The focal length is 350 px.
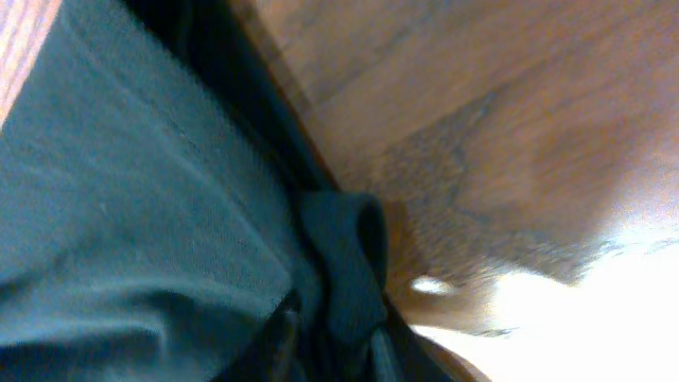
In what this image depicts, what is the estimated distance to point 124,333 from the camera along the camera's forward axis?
0.461ft

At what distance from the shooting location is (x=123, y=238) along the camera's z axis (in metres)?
0.120

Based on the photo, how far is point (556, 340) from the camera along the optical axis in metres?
0.078

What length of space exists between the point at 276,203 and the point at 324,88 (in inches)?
1.22

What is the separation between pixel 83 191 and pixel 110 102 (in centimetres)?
4.2

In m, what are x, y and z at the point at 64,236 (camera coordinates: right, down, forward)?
(-0.109, 0.019, 0.136)

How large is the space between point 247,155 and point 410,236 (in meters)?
0.044

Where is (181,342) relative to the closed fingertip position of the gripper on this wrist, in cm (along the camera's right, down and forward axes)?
(-5.6, 2.1, 3.0)

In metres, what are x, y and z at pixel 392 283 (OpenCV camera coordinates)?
(0.014, 0.024, 0.089)

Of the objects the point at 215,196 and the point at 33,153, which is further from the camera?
the point at 33,153

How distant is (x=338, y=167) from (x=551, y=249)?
1.88 inches

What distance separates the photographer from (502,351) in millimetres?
85

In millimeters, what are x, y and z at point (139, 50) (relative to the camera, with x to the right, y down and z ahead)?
(-51, -36, 88)

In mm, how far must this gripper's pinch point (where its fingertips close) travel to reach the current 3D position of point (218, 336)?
48

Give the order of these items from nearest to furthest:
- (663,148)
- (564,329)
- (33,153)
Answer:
(663,148) < (564,329) < (33,153)

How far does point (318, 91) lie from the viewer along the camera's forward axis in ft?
0.243

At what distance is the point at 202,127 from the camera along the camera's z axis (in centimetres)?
8.8

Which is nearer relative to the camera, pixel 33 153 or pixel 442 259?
pixel 442 259

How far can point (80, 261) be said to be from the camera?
13.7 centimetres

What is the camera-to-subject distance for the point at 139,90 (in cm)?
9.2

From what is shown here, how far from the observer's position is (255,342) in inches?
2.55

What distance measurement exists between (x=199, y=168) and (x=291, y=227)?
0.100 feet

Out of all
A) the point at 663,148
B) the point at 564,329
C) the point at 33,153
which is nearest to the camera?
the point at 663,148

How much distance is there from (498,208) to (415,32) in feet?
0.125

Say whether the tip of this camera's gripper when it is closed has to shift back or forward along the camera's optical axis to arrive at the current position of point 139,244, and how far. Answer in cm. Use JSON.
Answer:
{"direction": "forward", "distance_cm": 2.3}

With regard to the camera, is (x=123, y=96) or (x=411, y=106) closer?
(x=411, y=106)

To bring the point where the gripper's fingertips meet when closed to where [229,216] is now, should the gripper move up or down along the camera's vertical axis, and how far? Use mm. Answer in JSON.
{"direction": "up", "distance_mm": 27}
